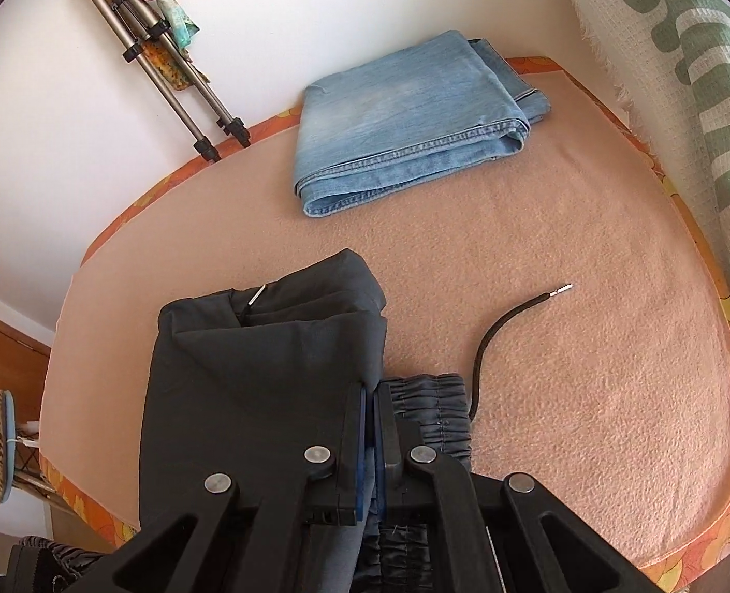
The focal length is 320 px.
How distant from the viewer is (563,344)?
17.5cm

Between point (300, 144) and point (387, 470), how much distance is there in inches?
13.95

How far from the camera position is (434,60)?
313 mm

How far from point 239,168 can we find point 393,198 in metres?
0.26

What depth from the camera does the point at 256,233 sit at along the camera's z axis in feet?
1.05

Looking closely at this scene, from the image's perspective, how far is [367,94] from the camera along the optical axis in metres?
0.34

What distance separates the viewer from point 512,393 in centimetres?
17.4

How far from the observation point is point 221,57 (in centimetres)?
34.9

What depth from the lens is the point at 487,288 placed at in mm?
211

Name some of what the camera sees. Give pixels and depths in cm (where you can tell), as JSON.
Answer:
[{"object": "peach-covered table", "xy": [593, 364], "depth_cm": 16.2}, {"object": "pants", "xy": [257, 388]}, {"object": "green-patterned cloth", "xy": [697, 105]}, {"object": "elastic waistband", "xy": [433, 404], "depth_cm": 15.6}, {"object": "tripod", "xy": [144, 73]}]

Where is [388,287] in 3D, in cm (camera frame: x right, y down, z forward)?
(1.7, -0.7, 23.7)

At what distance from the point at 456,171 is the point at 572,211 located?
0.11m

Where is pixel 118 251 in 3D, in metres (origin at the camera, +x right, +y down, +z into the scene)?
(-0.472, -0.091, 0.474)

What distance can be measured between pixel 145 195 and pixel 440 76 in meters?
0.62

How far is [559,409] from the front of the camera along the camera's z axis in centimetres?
15.9

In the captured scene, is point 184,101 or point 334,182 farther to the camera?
point 184,101

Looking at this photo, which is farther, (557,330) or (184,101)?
(184,101)

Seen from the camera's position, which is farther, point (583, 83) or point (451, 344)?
point (583, 83)
